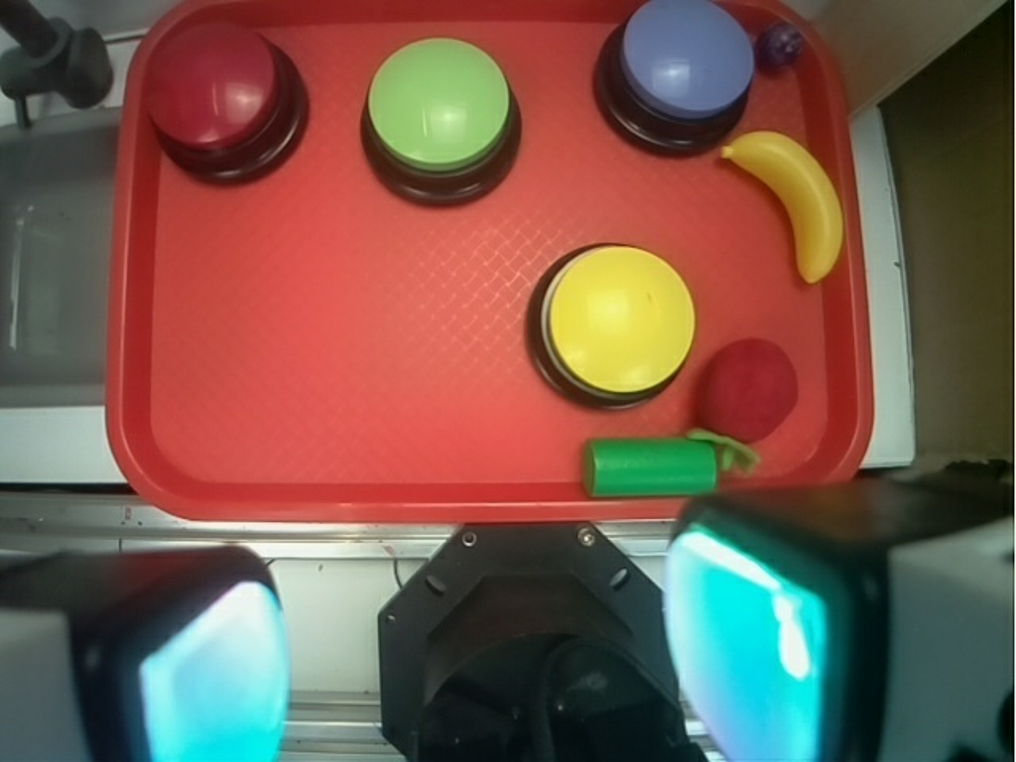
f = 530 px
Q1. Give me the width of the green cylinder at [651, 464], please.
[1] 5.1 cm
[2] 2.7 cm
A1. [2] 2.7 cm

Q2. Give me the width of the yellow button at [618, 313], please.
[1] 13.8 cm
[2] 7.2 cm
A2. [2] 7.2 cm

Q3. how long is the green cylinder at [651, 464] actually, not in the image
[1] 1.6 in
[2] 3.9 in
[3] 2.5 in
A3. [3] 2.5 in

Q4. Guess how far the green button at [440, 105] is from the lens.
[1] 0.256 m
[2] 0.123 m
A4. [1] 0.256 m

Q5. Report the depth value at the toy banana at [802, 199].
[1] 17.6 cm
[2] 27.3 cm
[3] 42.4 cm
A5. [2] 27.3 cm

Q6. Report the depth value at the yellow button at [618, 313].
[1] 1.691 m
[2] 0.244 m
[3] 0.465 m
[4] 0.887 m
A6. [2] 0.244 m

